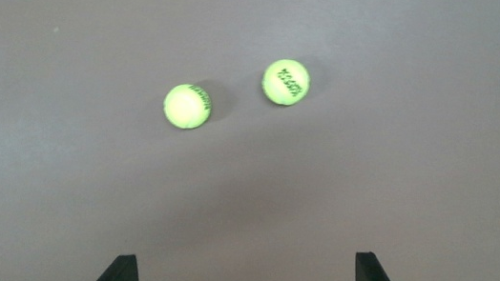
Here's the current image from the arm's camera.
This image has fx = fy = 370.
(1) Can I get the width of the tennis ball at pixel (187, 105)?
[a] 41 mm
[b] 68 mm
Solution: [b]
